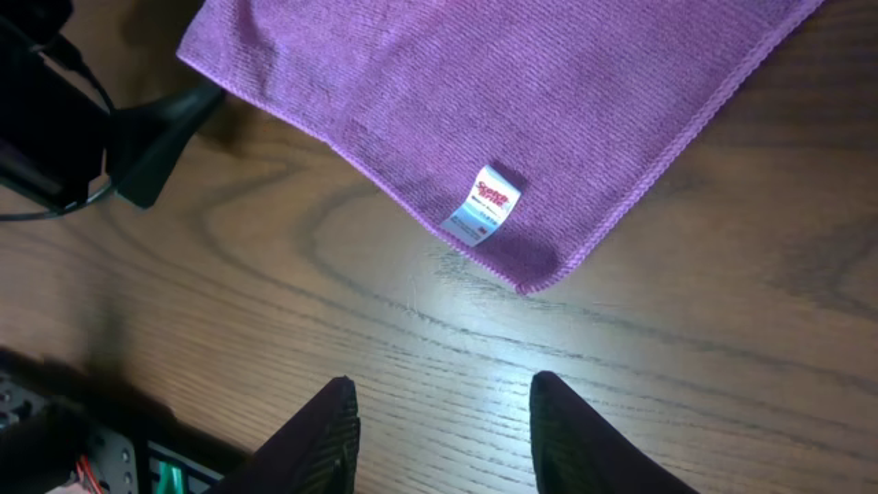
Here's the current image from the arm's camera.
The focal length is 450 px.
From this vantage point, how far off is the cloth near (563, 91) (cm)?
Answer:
18.5cm
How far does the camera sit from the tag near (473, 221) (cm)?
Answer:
20.6cm
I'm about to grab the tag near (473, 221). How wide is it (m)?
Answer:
0.019m
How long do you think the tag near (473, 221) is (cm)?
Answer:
3.3cm
